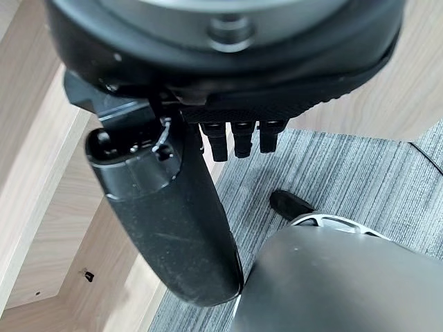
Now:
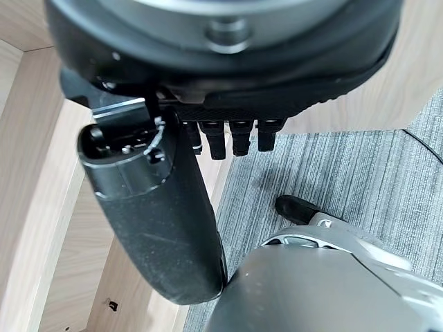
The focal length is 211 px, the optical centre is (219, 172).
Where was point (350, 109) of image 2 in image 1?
[366, 112]
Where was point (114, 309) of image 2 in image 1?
[90, 280]
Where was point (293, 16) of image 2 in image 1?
on the gripper
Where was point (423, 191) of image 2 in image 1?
[417, 205]
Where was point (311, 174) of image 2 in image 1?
[311, 173]
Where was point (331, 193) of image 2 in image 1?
[327, 194]
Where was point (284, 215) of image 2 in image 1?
[277, 210]
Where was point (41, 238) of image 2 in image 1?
[24, 196]
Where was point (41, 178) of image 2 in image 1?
[31, 130]
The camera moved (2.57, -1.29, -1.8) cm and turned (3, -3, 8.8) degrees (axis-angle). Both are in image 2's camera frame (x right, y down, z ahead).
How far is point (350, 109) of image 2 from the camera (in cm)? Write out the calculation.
In image 1: (366, 112)
Lens distortion: small
With the camera's turn undone = (366, 112) rotated by (-3, 3, -8.8) degrees = (370, 99)
Disparity in x = 370 − 350 = 20 px
Pixels from centre = 370 − 219 = 151 px
Depth = (focal length × move right − pixels from centre × move ahead) / disparity = (211 × 2.57 − 151 × (-1.8)) / 20 = (542.27 − (-271.8)) / 20 = 814.07 / 20 = 40.7 cm
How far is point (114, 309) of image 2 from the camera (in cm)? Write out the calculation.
In image 1: (90, 280)
Lens distortion: small
With the camera's turn undone = (90, 280) rotated by (-3, 3, -8.8) degrees = (120, 309)
Disparity in x = 120 − 114 = 6 px, too small to triangulate
Depth by eye ≈ 65.7 cm
